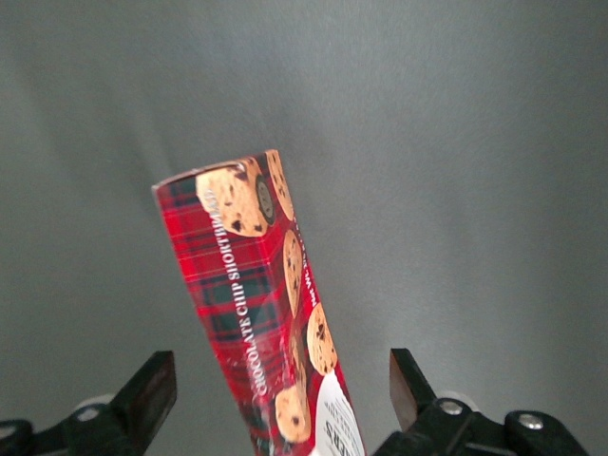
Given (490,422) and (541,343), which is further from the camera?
(541,343)

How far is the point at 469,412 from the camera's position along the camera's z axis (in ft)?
0.331

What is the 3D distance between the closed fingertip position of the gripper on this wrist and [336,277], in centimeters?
10.7

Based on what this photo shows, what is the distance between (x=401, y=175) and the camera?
24.6 cm

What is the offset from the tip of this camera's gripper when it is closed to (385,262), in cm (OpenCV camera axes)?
(6.8, -3.1, 9.7)

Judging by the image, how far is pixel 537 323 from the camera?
0.906 feet

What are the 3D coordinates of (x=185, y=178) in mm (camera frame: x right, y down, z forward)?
(-43, -19, 130)

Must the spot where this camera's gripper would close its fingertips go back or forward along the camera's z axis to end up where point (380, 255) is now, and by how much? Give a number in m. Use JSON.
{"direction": "forward", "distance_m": 0.096}

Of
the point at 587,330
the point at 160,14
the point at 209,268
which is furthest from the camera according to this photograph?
the point at 587,330

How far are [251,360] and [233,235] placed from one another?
0.050m

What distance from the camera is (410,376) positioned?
12.1 centimetres

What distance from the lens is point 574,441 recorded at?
89mm

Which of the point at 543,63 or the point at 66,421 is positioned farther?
the point at 543,63

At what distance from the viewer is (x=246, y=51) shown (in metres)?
0.228

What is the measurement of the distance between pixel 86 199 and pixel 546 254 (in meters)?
0.323

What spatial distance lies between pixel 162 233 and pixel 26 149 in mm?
100

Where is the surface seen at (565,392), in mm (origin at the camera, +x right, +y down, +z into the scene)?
(205, 127, 290)

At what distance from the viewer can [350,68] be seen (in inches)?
9.15

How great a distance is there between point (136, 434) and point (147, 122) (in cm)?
18.9

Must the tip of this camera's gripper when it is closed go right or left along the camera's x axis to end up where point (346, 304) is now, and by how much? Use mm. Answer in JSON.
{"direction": "right", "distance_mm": 41}

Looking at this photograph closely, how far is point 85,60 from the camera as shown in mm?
229

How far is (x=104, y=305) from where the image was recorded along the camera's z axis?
0.264 meters

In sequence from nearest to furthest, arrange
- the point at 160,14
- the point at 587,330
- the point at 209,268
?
1. the point at 209,268
2. the point at 160,14
3. the point at 587,330

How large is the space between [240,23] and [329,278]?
0.175 m

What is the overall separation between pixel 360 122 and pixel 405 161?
0.040m

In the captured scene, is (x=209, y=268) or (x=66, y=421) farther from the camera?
(x=209, y=268)

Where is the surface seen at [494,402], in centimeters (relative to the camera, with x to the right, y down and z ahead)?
(15.1, 13.6, 29.5)
